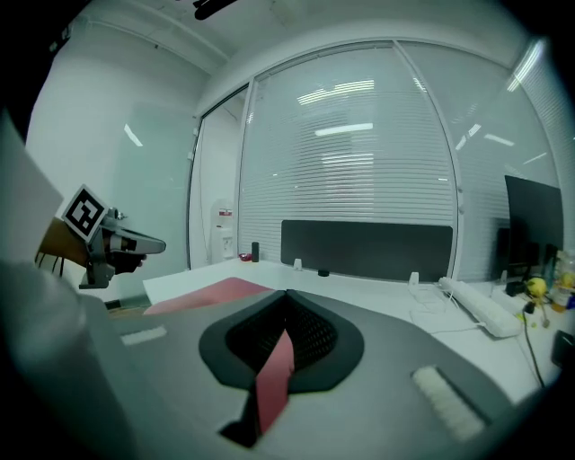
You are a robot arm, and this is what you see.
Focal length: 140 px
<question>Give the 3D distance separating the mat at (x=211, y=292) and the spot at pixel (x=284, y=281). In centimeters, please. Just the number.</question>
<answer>28.0</answer>
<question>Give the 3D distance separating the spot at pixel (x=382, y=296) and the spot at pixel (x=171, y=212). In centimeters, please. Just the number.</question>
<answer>192.0</answer>
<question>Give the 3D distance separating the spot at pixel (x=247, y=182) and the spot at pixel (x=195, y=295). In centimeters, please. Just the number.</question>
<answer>73.8</answer>
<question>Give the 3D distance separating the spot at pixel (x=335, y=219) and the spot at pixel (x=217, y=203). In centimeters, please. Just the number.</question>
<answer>196.2</answer>
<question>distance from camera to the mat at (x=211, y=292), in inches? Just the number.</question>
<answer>15.4</answer>
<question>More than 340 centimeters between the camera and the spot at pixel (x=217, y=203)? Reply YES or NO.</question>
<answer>NO</answer>
